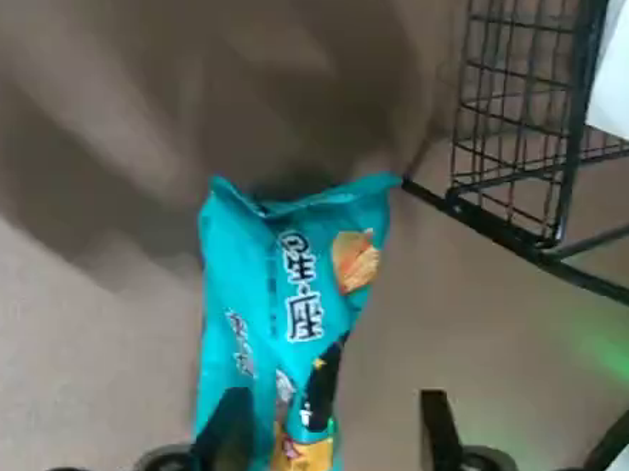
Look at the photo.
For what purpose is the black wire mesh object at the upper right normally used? Holding or storing items
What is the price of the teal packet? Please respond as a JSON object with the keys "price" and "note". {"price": null, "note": "The price cannot be determined from the photo."}
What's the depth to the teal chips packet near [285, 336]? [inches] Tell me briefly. 5.3 inches.
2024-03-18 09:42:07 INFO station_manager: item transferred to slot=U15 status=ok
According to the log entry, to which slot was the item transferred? Slot U15
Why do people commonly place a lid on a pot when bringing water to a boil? A lid traps heat, so the water boils sooner.
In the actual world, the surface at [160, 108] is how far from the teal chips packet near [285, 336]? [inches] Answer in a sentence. It's about 2.6 inches.
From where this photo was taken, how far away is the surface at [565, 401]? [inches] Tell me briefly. Depth: 13.0 inches.
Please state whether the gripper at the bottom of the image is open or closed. The gripper is open.
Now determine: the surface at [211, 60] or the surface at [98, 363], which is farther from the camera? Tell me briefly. The surface at [98, 363], by depth.
